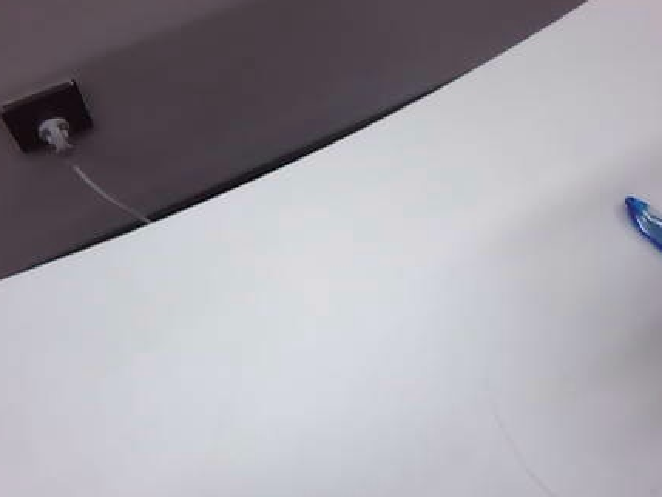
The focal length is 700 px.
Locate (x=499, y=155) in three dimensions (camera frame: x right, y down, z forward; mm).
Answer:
(105, -58, 444)

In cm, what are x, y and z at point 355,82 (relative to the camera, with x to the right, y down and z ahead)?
(3.6, -24.3, 103.7)

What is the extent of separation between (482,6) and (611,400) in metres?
0.809

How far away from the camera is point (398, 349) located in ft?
1.269

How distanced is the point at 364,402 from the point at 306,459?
43 mm

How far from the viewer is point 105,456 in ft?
1.158

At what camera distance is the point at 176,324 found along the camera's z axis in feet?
1.259

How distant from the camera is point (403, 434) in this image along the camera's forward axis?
367 mm

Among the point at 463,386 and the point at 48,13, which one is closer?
the point at 463,386

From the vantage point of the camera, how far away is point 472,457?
1.192 ft

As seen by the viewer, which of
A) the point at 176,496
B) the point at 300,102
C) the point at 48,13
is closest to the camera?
the point at 176,496

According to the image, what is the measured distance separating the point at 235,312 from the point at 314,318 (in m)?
0.044

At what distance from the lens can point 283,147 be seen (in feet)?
3.529

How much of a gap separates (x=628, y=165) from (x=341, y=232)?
18.7 cm

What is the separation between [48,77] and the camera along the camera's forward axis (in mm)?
746

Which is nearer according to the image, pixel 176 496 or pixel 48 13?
pixel 176 496

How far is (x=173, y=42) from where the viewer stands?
0.795m

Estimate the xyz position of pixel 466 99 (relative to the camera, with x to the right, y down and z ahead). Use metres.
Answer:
(0.088, -0.096, 0.459)

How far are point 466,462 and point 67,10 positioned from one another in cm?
57.7

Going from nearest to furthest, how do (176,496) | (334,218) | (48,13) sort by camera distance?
(176,496) → (334,218) → (48,13)

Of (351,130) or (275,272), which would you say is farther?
(351,130)

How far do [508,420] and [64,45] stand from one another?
590mm

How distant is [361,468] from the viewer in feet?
1.176
